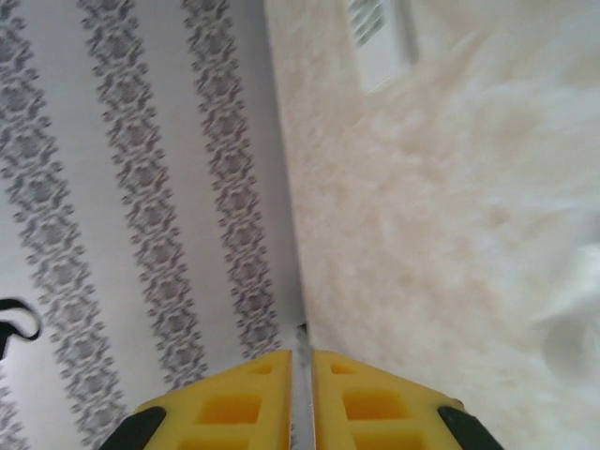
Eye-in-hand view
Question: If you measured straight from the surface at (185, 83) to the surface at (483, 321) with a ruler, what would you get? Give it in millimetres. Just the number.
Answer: 502

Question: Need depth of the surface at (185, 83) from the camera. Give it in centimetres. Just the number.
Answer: 54.5

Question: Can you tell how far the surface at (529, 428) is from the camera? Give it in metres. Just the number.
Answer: 0.230

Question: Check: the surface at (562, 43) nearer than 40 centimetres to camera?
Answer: Yes.

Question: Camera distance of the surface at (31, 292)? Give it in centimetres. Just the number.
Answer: 51.0

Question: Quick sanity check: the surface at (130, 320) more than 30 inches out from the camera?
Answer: No.

